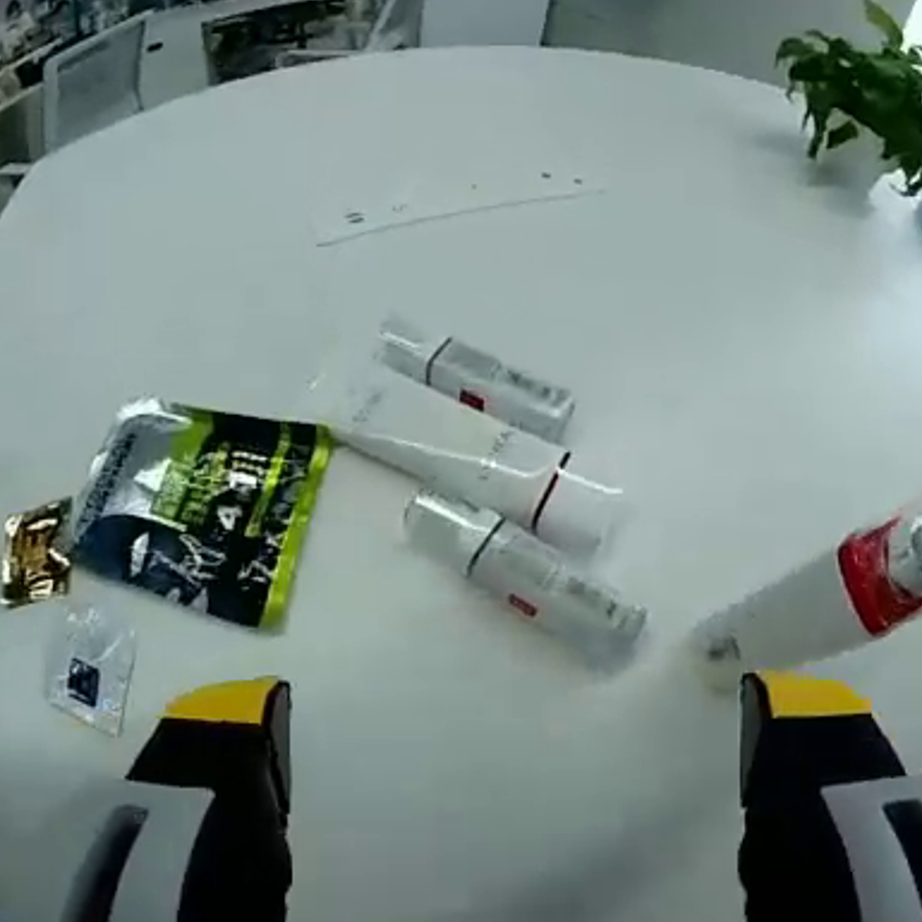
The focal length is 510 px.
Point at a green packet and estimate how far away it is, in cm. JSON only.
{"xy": [197, 504], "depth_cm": 23.8}
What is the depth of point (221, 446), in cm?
25.7
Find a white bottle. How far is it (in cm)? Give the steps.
Pixel: (472, 540)
Opposite edges: (411, 500), (630, 641)
Span in pixels = √((630 - 411)² + (641 - 500)²) = 260 px
Real span ≈ 12.4 cm
Distance from the camera = focal length · real span / span in pixels = 510 · 12.4 / 260 = 24.3 cm
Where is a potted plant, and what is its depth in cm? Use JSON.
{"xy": [877, 101], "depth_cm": 48.4}
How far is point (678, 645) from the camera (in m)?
0.24
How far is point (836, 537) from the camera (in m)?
0.29
